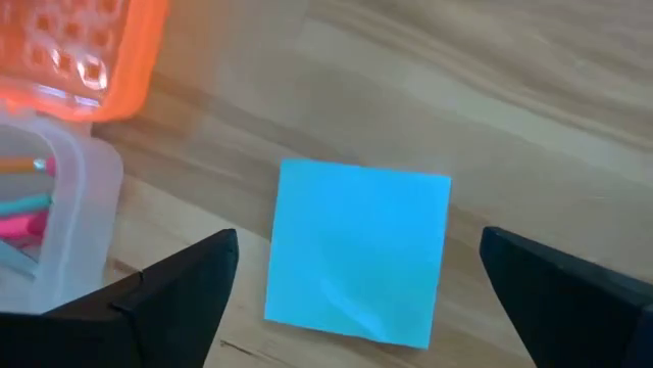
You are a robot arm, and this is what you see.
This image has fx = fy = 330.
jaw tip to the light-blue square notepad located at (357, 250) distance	4.3 centimeters
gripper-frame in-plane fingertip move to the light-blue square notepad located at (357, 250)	right 0.1 centimeters and down 2.5 centimeters
